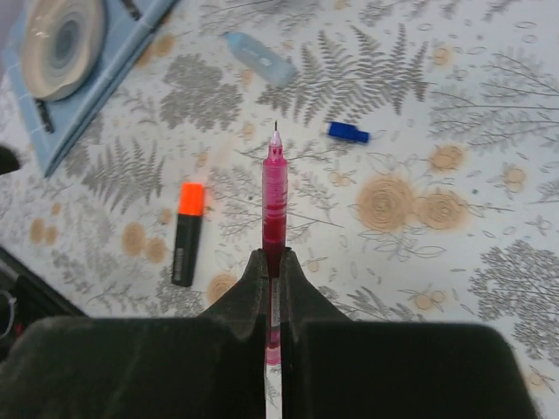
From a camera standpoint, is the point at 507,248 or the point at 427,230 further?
the point at 427,230

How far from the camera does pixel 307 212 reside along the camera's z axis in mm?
299

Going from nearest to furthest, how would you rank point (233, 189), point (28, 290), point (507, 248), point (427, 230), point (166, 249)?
point (507, 248), point (427, 230), point (233, 189), point (166, 249), point (28, 290)

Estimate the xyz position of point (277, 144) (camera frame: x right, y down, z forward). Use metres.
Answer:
(-0.001, -0.025, 0.126)

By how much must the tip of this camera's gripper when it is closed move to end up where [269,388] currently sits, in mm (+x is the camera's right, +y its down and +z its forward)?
(-1, 28, -57)

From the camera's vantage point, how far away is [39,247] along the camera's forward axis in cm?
49.6

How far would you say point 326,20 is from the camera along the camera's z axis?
313 mm

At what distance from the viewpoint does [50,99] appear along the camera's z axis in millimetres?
501

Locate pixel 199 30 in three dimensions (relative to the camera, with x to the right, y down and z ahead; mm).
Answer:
(-92, -210, 391)

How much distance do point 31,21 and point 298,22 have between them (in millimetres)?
475

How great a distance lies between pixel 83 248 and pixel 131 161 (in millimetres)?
135

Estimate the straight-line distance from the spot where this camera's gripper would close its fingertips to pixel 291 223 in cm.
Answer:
15.7

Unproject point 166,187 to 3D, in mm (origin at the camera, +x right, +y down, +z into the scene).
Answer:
(-128, -29, 386)

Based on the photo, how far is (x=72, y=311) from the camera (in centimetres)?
44.4

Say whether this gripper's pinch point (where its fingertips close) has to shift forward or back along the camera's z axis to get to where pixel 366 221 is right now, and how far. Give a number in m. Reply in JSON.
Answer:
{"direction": "forward", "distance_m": 0.125}

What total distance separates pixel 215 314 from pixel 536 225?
231 millimetres

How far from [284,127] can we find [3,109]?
58.2cm

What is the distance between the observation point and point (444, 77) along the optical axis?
25.9cm

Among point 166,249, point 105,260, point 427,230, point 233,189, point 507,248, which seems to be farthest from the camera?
point 105,260

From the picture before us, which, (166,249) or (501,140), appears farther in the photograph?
(166,249)

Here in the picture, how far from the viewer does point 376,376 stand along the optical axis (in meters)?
0.031

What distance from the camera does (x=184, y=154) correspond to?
37.8 cm

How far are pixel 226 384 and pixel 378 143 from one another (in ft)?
0.855

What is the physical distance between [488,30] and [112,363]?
0.311 meters

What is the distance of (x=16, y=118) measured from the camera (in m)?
0.580

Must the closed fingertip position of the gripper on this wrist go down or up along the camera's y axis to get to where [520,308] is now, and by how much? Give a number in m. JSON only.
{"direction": "down", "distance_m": 0.043}
